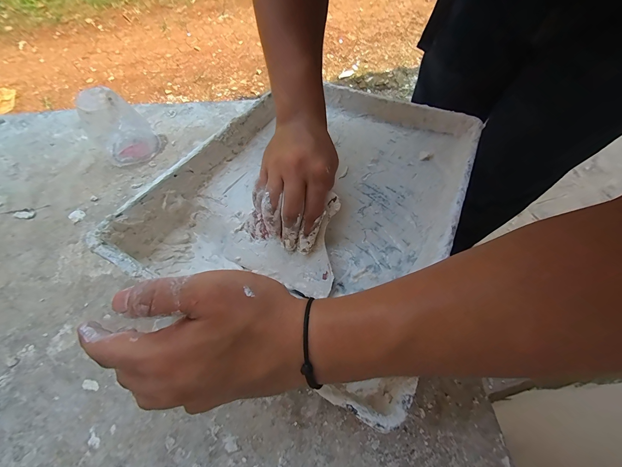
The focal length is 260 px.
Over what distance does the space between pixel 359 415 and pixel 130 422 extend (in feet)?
0.670

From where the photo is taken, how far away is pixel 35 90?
4.618 ft

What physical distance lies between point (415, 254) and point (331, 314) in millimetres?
162

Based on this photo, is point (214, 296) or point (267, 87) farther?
point (267, 87)

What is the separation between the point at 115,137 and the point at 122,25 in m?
1.941

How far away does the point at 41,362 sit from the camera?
253mm

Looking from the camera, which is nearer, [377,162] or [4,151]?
[377,162]

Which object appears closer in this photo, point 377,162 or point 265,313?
point 265,313

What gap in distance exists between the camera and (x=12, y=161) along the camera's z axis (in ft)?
1.225

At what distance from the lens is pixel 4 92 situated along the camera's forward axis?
4.565ft

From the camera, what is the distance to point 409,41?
1631 mm

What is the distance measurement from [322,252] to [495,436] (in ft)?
0.677

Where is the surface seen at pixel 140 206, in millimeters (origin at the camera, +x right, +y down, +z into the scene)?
(-162, -25, 251)

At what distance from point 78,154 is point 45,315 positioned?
234 mm

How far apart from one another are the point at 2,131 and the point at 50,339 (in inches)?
14.23

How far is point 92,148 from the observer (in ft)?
1.268

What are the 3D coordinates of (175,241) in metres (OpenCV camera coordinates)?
(-0.150, 0.009, 0.293)

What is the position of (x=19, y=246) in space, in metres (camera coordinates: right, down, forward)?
(-0.344, 0.015, 0.312)

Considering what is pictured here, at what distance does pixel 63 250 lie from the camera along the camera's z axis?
0.310 m

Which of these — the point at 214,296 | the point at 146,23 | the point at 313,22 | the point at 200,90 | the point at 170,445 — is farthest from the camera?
the point at 146,23

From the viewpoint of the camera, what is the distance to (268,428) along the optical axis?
0.736 ft

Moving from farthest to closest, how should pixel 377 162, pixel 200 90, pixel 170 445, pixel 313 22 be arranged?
pixel 200 90 → pixel 377 162 → pixel 313 22 → pixel 170 445

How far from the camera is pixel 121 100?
13.37 inches
